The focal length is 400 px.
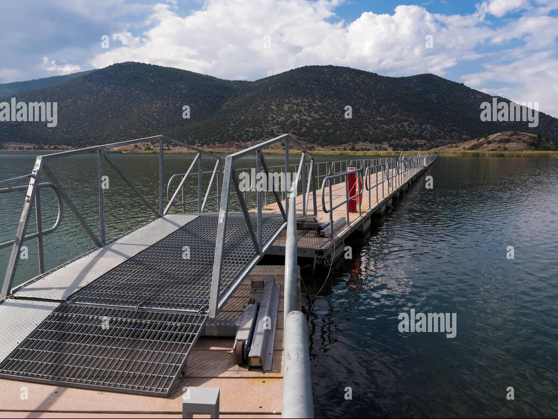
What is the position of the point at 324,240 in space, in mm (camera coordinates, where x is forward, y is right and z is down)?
(8596, 969, 664)

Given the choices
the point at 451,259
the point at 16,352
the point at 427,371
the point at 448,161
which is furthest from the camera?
the point at 448,161

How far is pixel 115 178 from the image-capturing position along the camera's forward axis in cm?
3686

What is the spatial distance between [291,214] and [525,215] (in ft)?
48.5

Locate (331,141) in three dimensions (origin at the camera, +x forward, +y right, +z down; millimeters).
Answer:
(73497, 9565, -12360)

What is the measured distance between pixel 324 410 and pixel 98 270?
10.3 ft

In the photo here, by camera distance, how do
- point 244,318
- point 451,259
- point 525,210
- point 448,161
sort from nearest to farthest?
point 244,318, point 451,259, point 525,210, point 448,161

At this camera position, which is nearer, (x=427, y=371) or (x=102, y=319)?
(x=102, y=319)

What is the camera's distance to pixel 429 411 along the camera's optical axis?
4305 mm

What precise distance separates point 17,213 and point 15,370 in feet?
51.1

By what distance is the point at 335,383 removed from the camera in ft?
15.9

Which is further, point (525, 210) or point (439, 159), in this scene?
point (439, 159)

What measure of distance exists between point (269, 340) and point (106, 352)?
1.43m

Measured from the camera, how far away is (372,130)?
258ft

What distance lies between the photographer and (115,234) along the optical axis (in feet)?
41.7

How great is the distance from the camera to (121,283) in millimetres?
4618

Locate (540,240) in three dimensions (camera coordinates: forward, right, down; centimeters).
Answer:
(1120, 711, 85)

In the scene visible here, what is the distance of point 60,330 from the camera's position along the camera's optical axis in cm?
370

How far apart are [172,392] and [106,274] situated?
2303 mm

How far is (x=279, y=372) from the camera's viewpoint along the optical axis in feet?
11.0

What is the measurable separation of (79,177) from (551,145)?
253 ft

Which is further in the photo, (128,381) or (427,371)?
(427,371)

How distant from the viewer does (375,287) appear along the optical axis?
8134 millimetres
